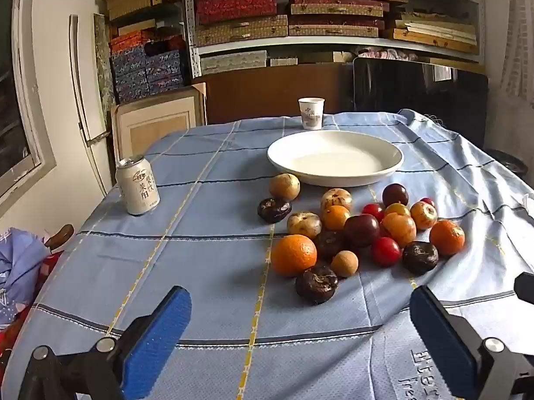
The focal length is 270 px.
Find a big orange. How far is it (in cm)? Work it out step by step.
Position in the image: (293, 255)
Edge pixels: (271, 265), (314, 244)
Size in pixels = sqrt((314 - 271)^2 + (265 - 244)^2) = 48 px
True size: about 4.8 cm
Depth = focal length * true size / size in pixels = 270 * 4.8 / 48 = 27.0 cm
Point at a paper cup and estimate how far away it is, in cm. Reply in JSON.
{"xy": [312, 113], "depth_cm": 70.3}
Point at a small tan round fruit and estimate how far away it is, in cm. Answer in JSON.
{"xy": [343, 263], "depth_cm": 26.8}
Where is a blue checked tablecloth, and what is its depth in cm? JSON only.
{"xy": [200, 259], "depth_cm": 30.9}
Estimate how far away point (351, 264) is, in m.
0.268
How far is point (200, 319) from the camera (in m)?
0.230
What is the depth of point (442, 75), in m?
1.313
